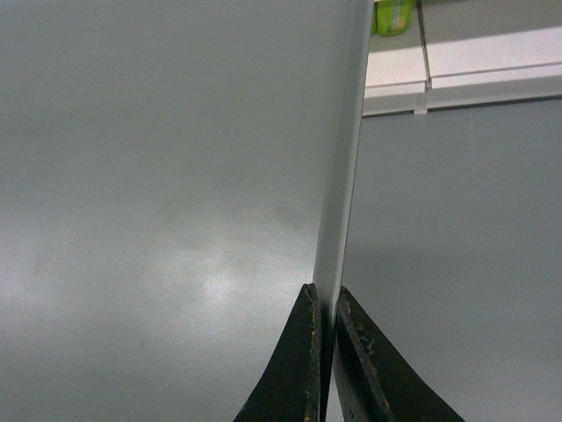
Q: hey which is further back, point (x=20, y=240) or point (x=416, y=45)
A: point (x=416, y=45)
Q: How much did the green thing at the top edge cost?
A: Can't tell from a photo.
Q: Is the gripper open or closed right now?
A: Looks closed, tips together.
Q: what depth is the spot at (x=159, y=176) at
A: 13.1 cm
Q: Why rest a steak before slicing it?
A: Resting helps the meat hold on to more of its juices when it's cut.
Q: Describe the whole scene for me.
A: Dark gripper fingertips point up from the bottom edge, over plain grey surfaces. A smooth grey panel with a soft glare fills the left side, and a white ledge with a dark seam crosses the top right. Part of a bright green object sits on that ledge, cut off by the top of the frame.
